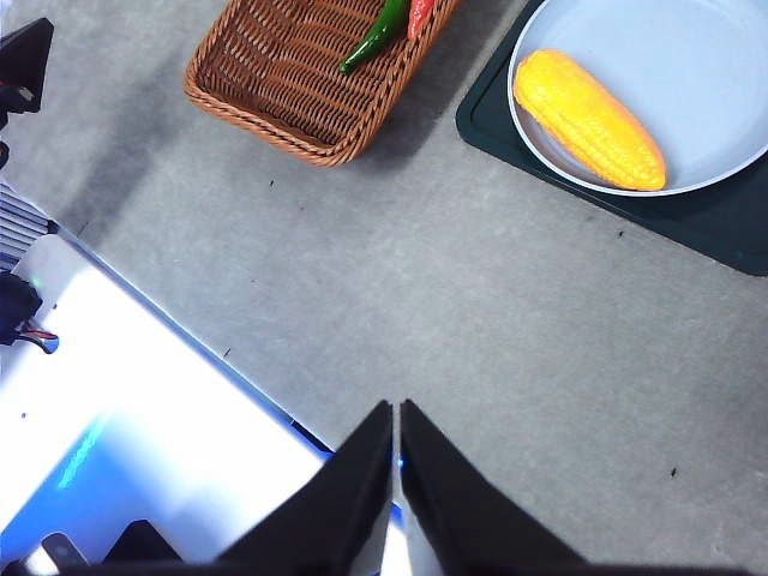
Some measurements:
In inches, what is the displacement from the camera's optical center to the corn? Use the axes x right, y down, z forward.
(5.2, -4.6, 14.6)
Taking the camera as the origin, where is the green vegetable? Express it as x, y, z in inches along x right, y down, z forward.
(-0.6, -8.5, 18.2)
